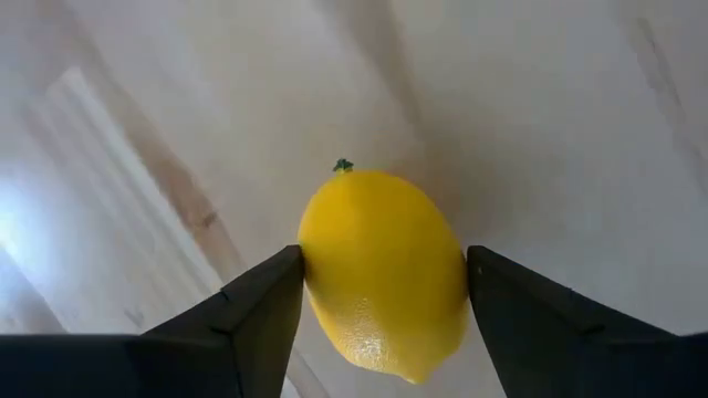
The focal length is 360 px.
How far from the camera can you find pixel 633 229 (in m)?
0.124

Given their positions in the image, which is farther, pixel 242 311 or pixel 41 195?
pixel 41 195

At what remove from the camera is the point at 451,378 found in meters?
0.147

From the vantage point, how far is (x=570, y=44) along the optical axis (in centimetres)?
11.3

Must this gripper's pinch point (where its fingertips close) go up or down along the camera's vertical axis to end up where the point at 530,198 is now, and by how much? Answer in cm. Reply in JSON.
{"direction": "up", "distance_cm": 2.0}

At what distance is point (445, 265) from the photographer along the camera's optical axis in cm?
10.0

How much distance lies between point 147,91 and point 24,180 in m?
0.073

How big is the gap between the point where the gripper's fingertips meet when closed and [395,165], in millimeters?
38

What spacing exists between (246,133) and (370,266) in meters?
0.073

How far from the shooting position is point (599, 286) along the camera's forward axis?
13.0 cm

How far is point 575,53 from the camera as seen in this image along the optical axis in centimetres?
11.4

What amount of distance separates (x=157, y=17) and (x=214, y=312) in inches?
4.66

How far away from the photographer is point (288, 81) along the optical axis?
128 millimetres

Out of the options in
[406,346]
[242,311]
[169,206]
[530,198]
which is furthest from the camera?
[169,206]

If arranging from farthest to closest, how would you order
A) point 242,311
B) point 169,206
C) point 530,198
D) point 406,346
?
1. point 169,206
2. point 530,198
3. point 406,346
4. point 242,311

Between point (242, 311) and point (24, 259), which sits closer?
point (242, 311)

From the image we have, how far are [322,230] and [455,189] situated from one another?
54 mm

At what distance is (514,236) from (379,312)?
2.50 inches

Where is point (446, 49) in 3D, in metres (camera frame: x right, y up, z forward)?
(0.030, 0.051, 0.119)

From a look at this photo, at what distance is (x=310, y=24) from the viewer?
0.403ft

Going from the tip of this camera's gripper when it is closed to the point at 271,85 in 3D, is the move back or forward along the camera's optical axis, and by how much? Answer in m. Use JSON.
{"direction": "forward", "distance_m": 0.020}

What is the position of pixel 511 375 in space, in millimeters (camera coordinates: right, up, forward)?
(35, -39, 81)

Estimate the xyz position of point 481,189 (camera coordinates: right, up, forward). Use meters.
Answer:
(0.045, 0.005, 0.128)

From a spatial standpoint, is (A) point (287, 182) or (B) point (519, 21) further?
(A) point (287, 182)

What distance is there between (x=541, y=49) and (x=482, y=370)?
12.2 centimetres

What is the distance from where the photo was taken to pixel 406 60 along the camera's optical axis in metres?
0.121

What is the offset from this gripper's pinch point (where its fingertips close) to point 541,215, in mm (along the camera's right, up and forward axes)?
(56, 15, 17)
